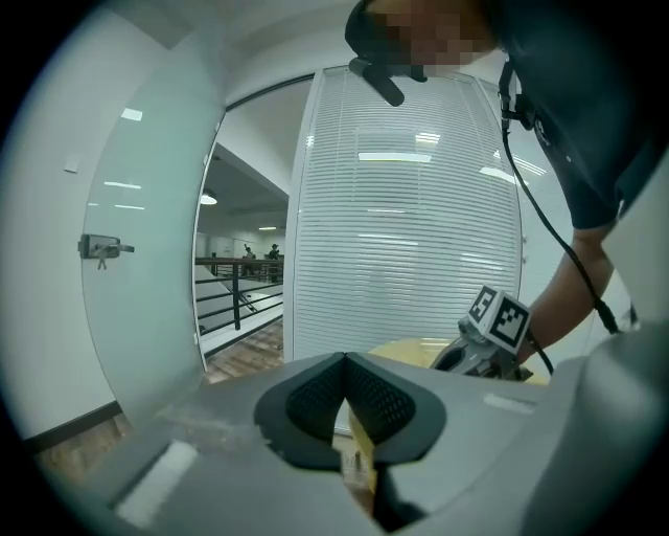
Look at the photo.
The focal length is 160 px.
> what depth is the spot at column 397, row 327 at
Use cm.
Roughly 64.3 centimetres.
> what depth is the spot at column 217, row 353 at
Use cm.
Roughly 128.9 centimetres.
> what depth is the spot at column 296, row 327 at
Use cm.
Roughly 72.4 centimetres.
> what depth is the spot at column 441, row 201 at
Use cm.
Roughly 59.0 centimetres.
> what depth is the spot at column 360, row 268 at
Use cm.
Roughly 66.8 centimetres.
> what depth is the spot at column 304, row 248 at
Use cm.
Roughly 70.7 centimetres.
